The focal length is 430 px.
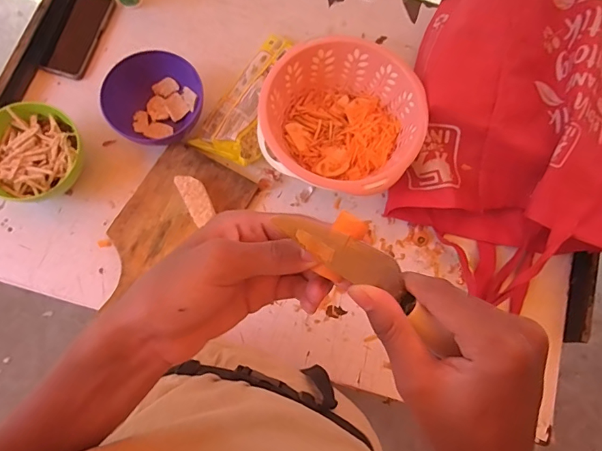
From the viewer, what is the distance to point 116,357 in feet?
0.780

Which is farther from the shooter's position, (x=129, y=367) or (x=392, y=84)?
(x=392, y=84)

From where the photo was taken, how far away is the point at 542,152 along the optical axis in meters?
0.643

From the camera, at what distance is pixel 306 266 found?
0.233 metres

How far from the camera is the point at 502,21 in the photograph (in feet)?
1.991

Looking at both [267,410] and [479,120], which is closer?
[267,410]

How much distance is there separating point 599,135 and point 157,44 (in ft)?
2.368

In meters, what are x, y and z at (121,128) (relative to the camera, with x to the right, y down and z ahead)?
(-0.280, -0.152, 0.670)

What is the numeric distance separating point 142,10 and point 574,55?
2.325ft

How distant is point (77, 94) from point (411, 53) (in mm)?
585

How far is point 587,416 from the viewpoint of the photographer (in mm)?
1399

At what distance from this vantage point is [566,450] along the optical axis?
1.315 metres

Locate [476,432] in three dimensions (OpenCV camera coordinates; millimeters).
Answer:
(89, 105, 216)

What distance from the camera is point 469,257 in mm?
682

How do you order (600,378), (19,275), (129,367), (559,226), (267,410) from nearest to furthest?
(129,367) → (267,410) → (559,226) → (19,275) → (600,378)

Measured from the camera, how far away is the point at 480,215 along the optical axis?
0.689 m

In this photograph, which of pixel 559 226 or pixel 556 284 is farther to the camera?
pixel 556 284

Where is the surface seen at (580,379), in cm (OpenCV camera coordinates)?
(91.2, 50.3, 139.5)

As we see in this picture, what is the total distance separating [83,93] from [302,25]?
0.404 metres

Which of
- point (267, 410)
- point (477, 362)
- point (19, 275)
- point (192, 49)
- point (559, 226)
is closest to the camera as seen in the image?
point (477, 362)

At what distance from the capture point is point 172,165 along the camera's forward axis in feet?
2.275

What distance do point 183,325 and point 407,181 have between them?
516 mm
